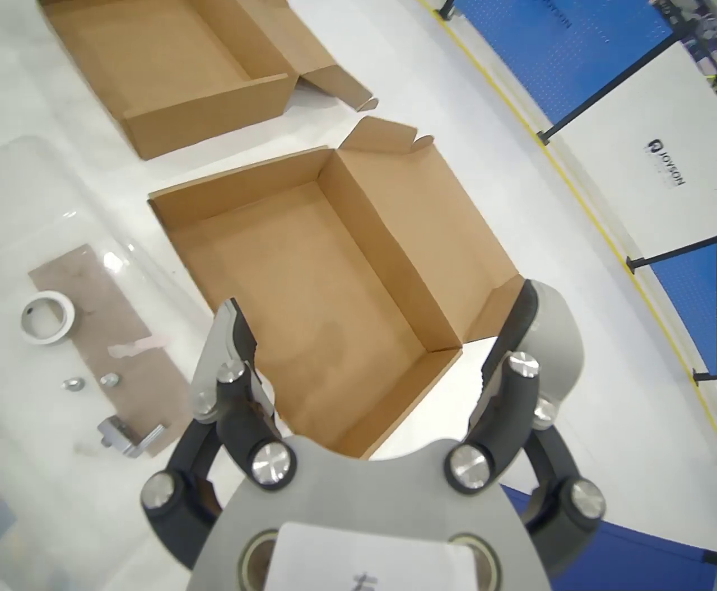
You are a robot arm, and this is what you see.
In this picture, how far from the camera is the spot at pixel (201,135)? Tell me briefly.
The spot at pixel (201,135) has a depth from the camera of 33.0cm.
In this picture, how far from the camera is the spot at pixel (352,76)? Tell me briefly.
The spot at pixel (352,76) has a depth from the camera of 41.7cm.
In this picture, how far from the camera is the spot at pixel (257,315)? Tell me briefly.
The spot at pixel (257,315) has a depth from the camera of 30.8cm.
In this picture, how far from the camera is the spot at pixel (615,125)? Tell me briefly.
The spot at pixel (615,125) has a depth from the camera of 207.8cm.
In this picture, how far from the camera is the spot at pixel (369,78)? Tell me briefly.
The spot at pixel (369,78) has a depth from the camera of 167.1cm.
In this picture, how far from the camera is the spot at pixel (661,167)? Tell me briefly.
The spot at pixel (661,167) has a depth from the camera of 200.3cm.
